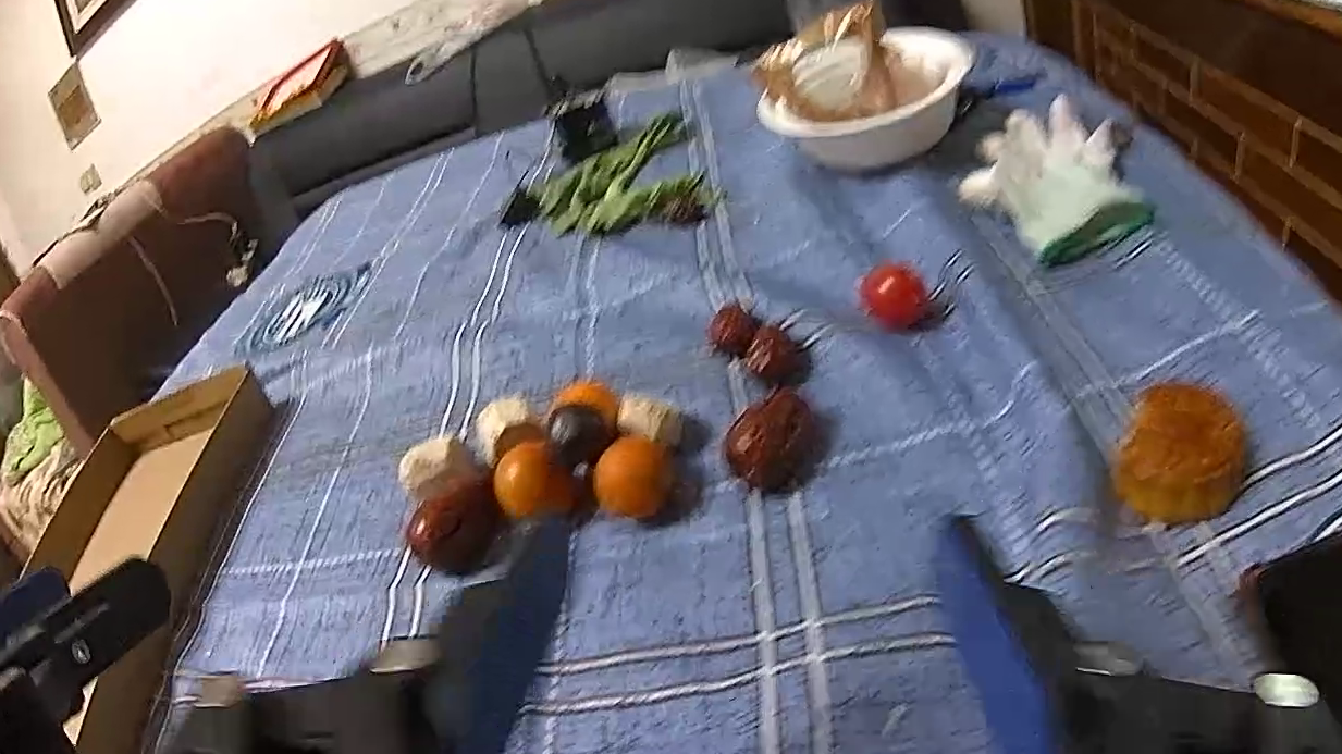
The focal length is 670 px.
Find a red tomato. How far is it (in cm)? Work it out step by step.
Location: (896, 296)
Edge pixels: (870, 270), (920, 320)
Size in the image = sqrt((920 - 870)^2 + (320 - 270)^2) = 71 px
Actual size: about 3.2 cm
Depth = focal length * actual size / size in the image = 670 * 3.2 / 71 = 30.2 cm
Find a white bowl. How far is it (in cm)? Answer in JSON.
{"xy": [865, 144], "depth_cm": 40.5}
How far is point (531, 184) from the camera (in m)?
0.58
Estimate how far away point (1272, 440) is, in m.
0.19
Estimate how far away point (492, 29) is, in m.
1.34
